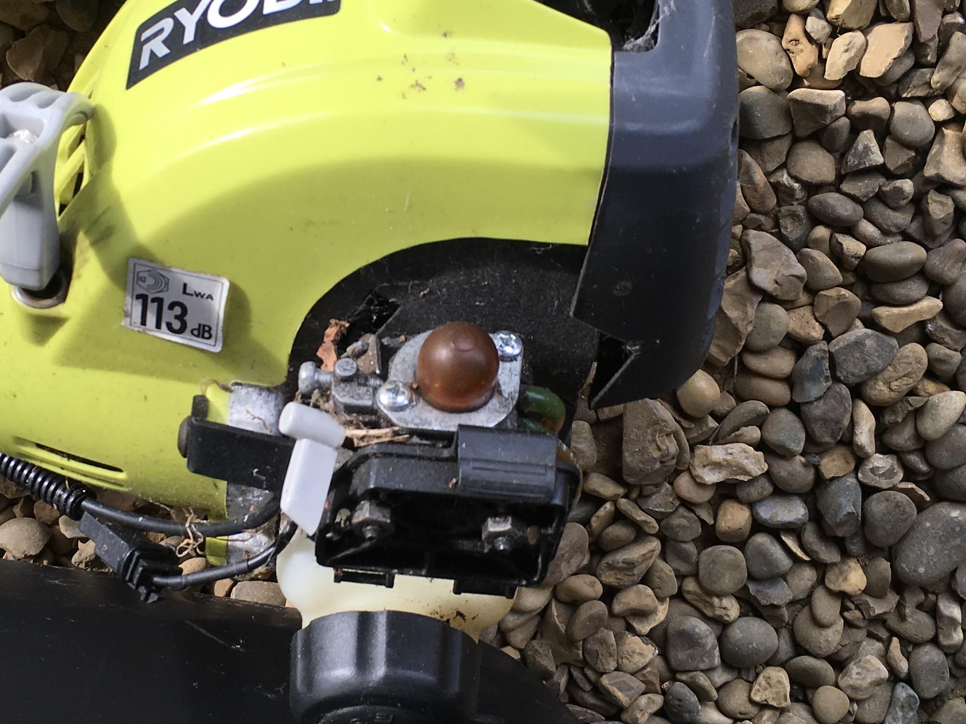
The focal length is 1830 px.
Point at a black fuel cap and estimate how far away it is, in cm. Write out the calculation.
Location: (384, 682)
Edge pixels: (288, 672), (476, 693)
Size in the image = sqrt((476 - 288)^2 + (693 - 672)^2) = 189 px
Physical size: about 5.1 cm
Distance from the camera = focal length * physical size / size in the image = 1830 * 5.1 / 189 = 49.4 cm
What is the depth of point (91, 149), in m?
0.480
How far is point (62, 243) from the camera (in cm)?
47.8
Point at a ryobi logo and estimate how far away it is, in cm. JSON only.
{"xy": [239, 8], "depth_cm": 46.3}
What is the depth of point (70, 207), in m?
0.480
